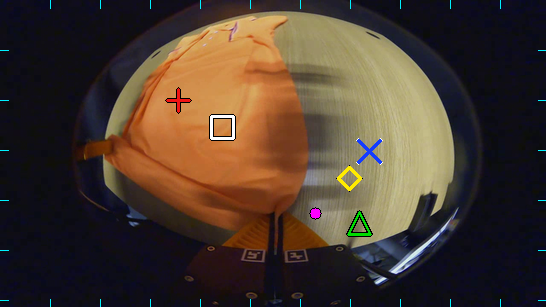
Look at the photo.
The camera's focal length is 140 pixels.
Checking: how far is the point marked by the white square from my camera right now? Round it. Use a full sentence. The distance from the camera to the point marked by the white square is 13 cm.
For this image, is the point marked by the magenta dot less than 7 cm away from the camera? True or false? false
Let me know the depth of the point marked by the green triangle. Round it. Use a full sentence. The range from the camera to the point marked by the green triangle is 12 cm.
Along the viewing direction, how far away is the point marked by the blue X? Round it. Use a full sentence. The point marked by the blue X has a depth from the camera of 13 cm.
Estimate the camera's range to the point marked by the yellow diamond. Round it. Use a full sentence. The camera's distance to the point marked by the yellow diamond comes out to 13 cm.
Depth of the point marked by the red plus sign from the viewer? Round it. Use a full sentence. From the lens, the point marked by the red plus sign is about 14 cm away.
